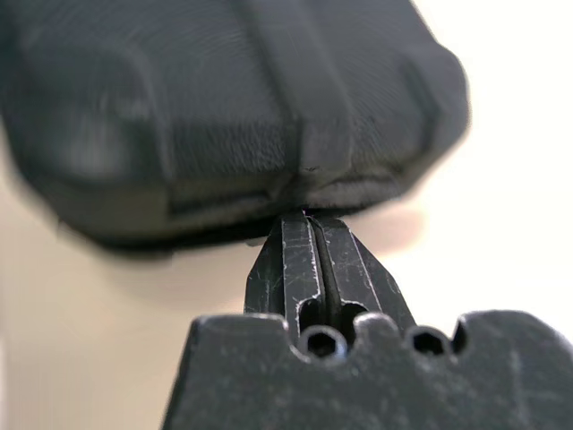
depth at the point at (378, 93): 0.086 meters.
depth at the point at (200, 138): 0.075 meters.
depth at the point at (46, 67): 0.072 meters.
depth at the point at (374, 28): 0.097 meters.
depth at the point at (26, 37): 0.073 meters.
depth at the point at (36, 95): 0.071 meters.
